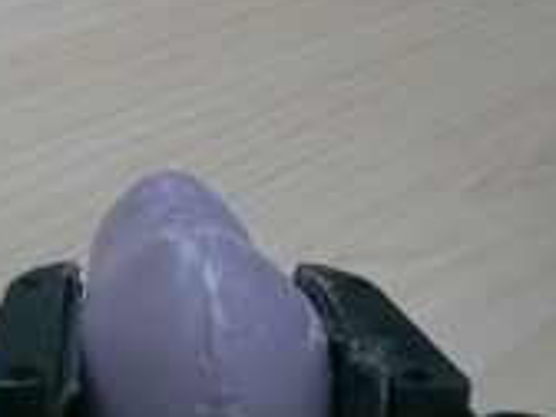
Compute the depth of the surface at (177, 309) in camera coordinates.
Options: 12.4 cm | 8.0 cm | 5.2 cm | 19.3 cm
8.0 cm
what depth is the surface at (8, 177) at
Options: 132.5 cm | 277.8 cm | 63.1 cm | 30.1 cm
30.1 cm
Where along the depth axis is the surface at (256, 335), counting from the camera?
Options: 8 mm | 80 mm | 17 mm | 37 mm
80 mm
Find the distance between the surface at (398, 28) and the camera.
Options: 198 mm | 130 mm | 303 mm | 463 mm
463 mm
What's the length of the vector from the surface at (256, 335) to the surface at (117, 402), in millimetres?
17 mm
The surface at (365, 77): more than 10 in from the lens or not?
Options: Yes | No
Yes
